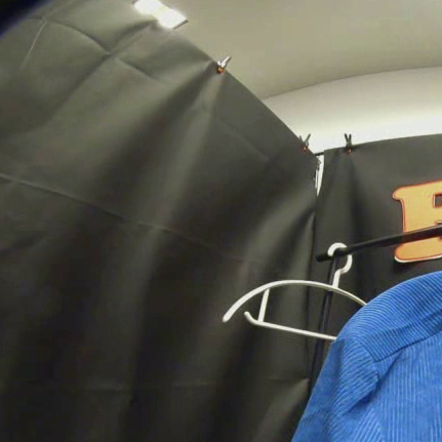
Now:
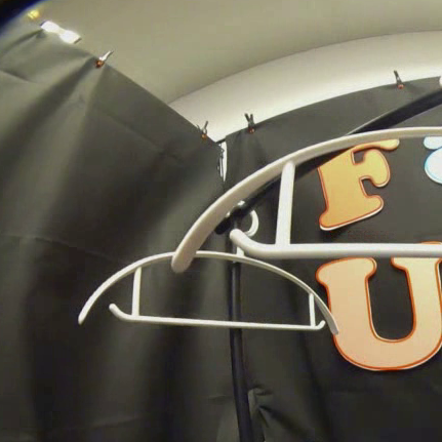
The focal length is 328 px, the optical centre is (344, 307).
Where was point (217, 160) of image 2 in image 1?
[314, 172]
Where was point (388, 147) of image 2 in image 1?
out of view
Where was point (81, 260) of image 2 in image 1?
[194, 254]
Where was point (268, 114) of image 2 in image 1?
[365, 137]
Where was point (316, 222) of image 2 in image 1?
[392, 252]
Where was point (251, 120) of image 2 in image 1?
[349, 140]
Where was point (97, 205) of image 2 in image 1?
[212, 208]
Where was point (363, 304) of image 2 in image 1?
hidden
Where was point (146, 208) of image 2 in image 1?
[251, 214]
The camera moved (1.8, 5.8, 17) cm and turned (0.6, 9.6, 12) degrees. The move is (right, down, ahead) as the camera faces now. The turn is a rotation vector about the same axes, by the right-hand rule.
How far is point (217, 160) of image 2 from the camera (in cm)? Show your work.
In image 1: (314, 172)
Lens distortion: too large to triangulate
Estimated depth ≈ 103.8 cm
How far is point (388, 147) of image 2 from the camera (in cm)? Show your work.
In image 1: out of view, so can't triangulate
Estimated depth ≈ 78.5 cm
